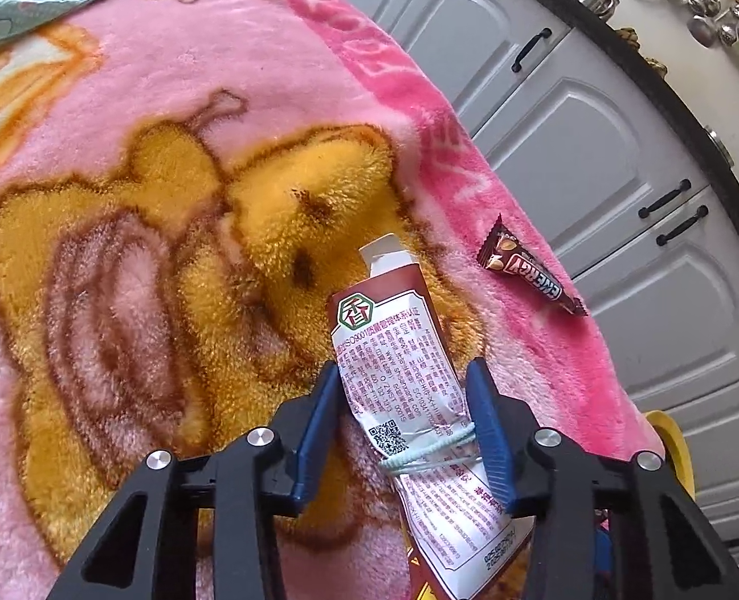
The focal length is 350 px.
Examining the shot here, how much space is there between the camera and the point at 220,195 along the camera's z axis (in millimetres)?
130

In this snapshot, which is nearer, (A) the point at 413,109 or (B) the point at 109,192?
(B) the point at 109,192

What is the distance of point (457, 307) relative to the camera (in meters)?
0.16

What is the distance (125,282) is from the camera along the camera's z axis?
9.9cm

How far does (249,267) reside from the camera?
0.12 m

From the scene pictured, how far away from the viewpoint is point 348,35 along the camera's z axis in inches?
9.35

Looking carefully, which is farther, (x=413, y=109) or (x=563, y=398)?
(x=413, y=109)

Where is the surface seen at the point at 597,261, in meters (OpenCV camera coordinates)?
(0.465, -0.077, 0.605)

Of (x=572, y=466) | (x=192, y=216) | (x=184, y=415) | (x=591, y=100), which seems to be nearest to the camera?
(x=572, y=466)

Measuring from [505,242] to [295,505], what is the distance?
0.17 m

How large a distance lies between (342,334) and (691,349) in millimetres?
755

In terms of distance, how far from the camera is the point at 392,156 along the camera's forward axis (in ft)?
0.54

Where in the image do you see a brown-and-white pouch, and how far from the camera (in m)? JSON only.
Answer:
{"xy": [394, 359], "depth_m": 0.108}

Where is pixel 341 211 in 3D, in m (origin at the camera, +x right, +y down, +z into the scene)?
(-0.012, -0.037, 0.141)

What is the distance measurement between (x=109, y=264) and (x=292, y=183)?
3.14 inches

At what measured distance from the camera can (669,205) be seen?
445 mm

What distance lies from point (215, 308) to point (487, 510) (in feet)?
0.35

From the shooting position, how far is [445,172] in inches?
7.93

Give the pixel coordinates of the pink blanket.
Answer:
(114,97)
